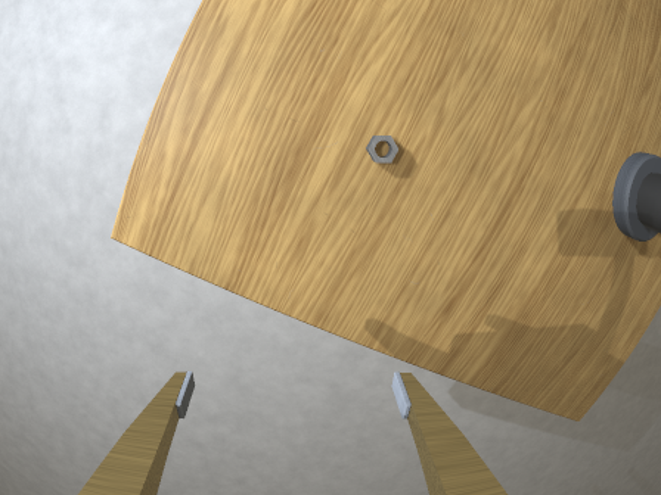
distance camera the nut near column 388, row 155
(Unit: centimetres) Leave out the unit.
26.0
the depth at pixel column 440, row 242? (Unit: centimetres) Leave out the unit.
29.3
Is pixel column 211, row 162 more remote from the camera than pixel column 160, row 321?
nope
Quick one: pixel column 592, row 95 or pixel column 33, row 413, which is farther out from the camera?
pixel column 33, row 413
